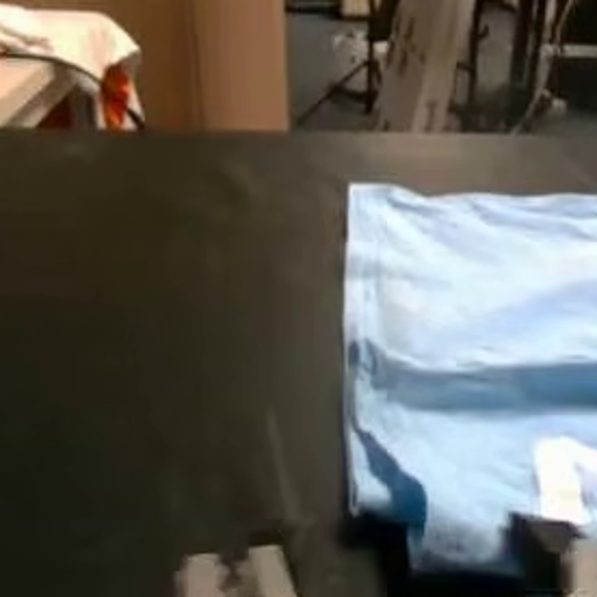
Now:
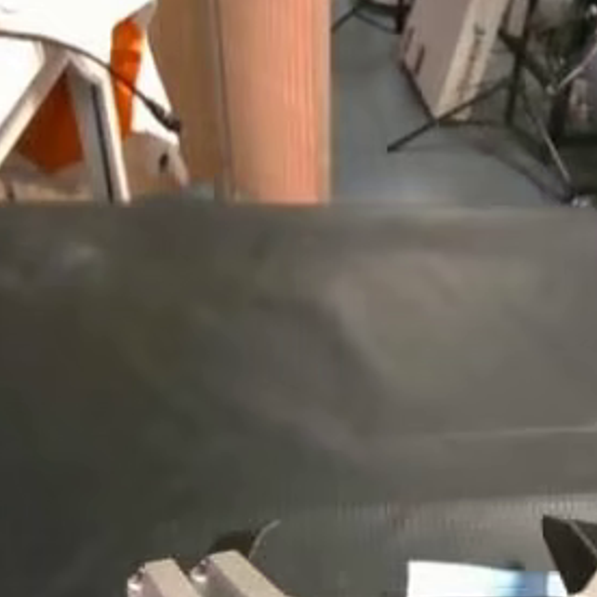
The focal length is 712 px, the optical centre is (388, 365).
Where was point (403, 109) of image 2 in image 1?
hidden
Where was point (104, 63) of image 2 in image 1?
[98, 81]
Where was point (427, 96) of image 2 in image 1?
hidden
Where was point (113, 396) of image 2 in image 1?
[91, 197]
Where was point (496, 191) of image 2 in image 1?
hidden
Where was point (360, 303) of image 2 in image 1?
[246, 166]
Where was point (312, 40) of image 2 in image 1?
[273, 96]
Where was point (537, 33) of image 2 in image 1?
[480, 102]
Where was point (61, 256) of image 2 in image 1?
[63, 147]
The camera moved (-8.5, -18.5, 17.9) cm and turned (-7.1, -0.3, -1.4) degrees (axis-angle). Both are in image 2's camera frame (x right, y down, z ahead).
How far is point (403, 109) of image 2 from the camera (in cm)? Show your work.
In image 1: hidden, so can't triangulate
Estimated depth ~ 248.3 cm
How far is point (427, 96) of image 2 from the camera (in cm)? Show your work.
In image 1: hidden, so can't triangulate
Estimated depth ~ 248.9 cm
